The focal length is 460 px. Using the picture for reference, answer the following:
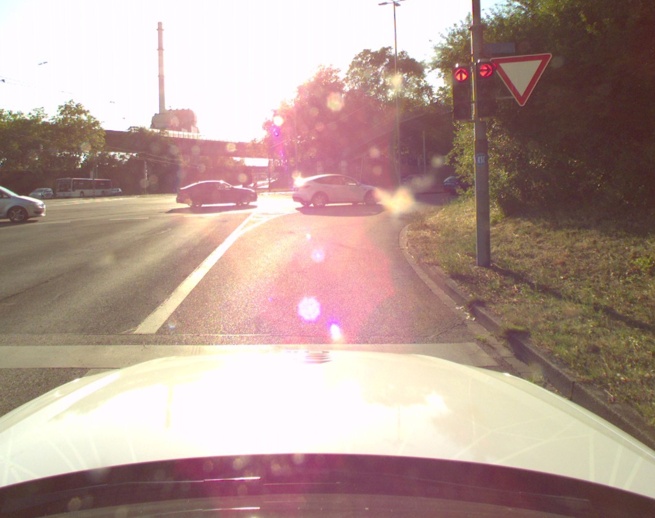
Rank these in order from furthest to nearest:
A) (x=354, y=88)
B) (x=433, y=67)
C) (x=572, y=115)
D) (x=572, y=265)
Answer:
(x=354, y=88) → (x=433, y=67) → (x=572, y=115) → (x=572, y=265)

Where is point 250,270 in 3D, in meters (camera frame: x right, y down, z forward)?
(-1.33, 0.16, 7.69)

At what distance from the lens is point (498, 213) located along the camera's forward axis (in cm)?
1105

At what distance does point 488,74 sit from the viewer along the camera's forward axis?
661cm

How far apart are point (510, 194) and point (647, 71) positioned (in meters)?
4.74

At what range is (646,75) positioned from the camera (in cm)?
698

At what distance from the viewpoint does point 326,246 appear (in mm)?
10223

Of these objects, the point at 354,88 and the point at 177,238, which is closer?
the point at 177,238

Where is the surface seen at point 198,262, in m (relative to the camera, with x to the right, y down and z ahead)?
(-2.44, 0.04, 8.48)

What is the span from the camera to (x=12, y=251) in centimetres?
976

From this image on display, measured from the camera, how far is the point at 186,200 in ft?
77.4

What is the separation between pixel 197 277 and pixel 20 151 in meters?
77.8

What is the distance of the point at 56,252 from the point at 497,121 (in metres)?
9.81

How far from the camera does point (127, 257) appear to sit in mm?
8973

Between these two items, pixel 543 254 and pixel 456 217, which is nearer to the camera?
pixel 543 254

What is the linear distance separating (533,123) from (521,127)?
0.78ft

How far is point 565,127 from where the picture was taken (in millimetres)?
8612

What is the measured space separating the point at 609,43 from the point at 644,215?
2686 millimetres

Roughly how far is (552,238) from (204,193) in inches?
752

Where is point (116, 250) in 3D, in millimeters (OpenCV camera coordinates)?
(-4694, -184, 9822)

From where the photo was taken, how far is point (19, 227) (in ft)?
50.0

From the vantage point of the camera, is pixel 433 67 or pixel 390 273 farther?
pixel 433 67

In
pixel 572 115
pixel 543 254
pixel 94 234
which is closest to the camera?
pixel 543 254
